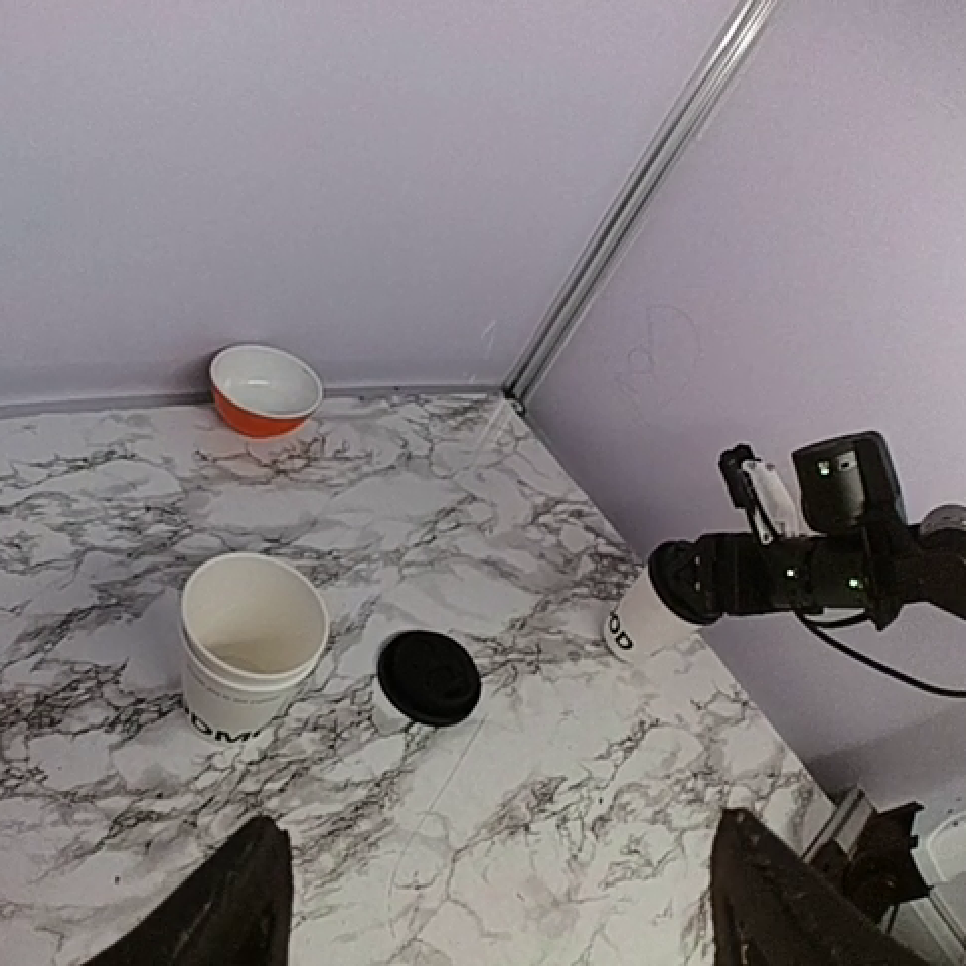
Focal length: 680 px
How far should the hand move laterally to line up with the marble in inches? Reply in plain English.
Around 11.5 inches to the left.
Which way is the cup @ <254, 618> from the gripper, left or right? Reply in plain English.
I'm going with left.
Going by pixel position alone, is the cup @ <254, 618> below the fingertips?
No.
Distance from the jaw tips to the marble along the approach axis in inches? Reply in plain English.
6.3 inches from the fingertips.
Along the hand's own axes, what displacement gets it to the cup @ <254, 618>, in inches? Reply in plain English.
Move the gripper 6.0 inches to the left, 6.0 inches down and 10.9 inches forward.
